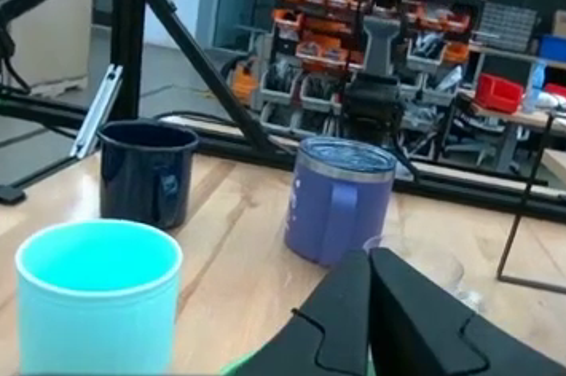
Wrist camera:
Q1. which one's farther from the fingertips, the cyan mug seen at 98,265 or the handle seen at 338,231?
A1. The handle

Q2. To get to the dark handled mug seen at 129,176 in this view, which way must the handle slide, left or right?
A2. Left

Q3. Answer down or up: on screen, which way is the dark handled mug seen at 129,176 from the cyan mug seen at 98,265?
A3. Up

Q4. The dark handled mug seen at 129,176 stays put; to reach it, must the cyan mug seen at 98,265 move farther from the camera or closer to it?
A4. Farther

